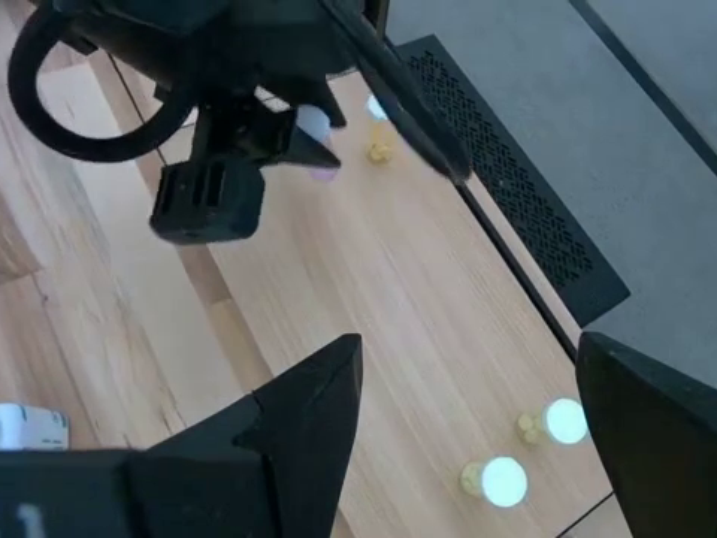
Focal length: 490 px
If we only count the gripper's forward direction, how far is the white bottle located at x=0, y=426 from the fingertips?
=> 5.0 inches
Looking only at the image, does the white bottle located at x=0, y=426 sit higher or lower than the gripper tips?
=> lower
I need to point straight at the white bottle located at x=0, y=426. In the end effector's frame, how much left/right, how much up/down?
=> left: 9.9 inches and down: 4.8 inches
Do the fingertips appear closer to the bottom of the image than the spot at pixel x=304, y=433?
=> no
